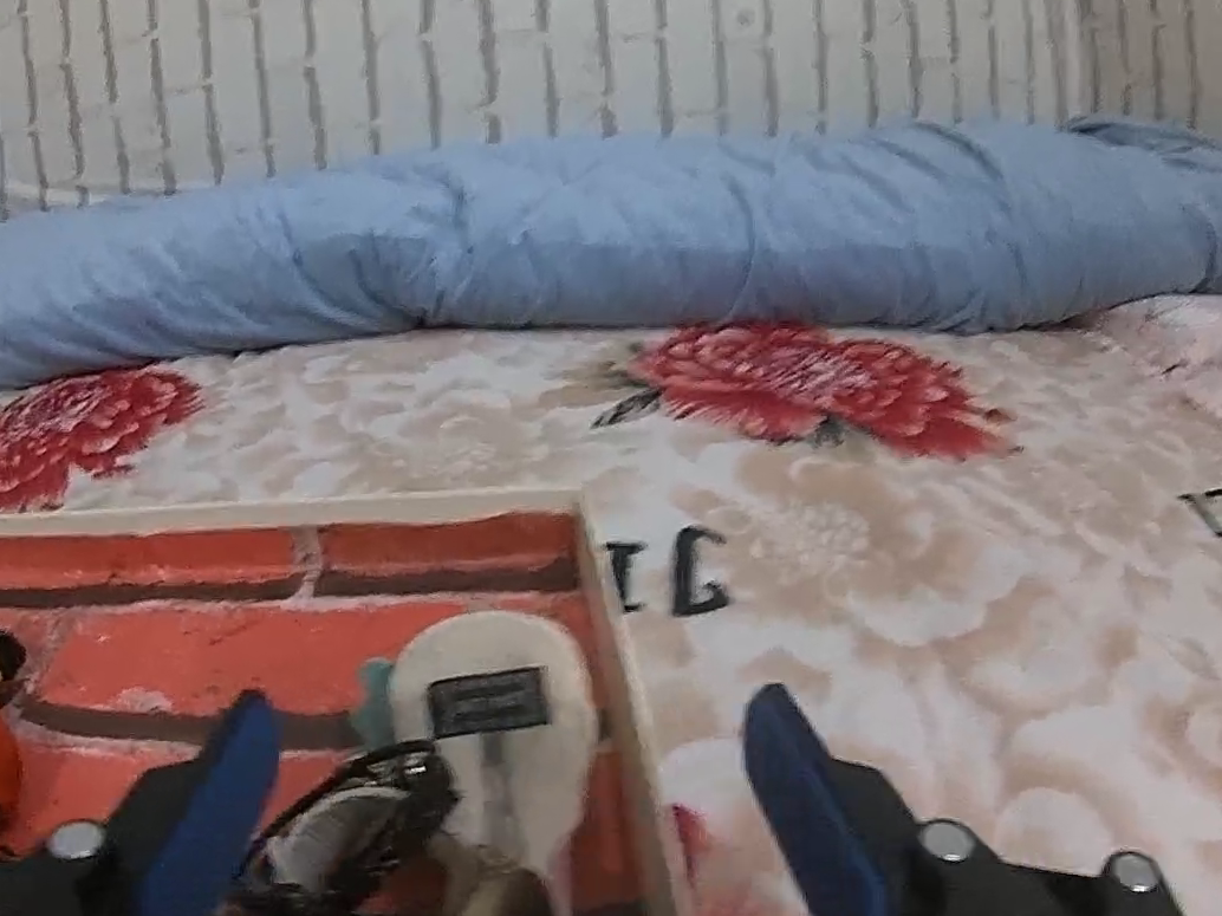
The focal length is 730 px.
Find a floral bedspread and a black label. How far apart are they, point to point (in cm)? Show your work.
Floral bedspread: at (1093, 614), depth ≈ 23.3 cm
Black label: at (508, 699), depth ≈ 19.1 cm
Gap across the image ≈ 24.9 cm
Depth gap = 23.3 - 19.1 = 4.2 cm
Straight-line distance = sqrt(gap across the image^2 + depth gap^2) = sqrt(24.9^2 + 4.2^2) = 25.3 cm
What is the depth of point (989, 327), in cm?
58.3
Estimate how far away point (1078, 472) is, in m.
0.34
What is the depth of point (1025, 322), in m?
0.58
